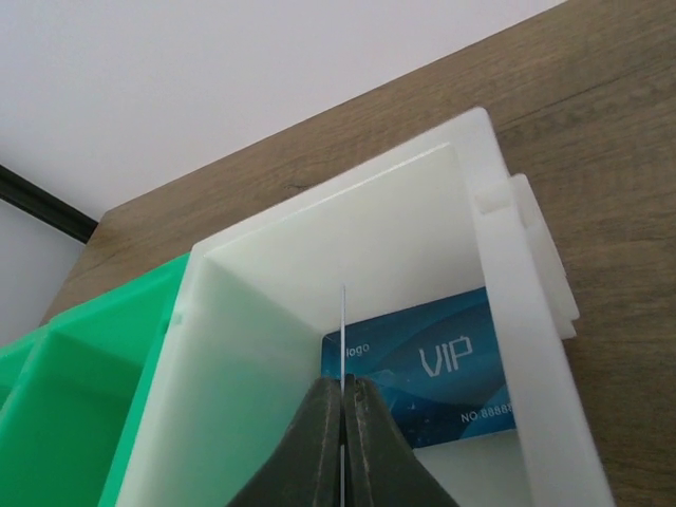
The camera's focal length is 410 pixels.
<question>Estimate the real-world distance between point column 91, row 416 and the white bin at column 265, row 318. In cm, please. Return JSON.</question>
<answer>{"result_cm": 12.5}</answer>
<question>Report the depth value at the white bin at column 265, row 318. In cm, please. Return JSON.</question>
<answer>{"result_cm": 17.5}</answer>
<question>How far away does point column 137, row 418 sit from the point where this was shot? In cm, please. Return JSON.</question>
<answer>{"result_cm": 12.9}</answer>
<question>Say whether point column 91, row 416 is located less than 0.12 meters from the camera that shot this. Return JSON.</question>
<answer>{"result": false}</answer>
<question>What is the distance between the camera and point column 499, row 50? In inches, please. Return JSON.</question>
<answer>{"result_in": 9.8}</answer>
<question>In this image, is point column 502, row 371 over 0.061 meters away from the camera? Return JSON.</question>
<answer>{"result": true}</answer>
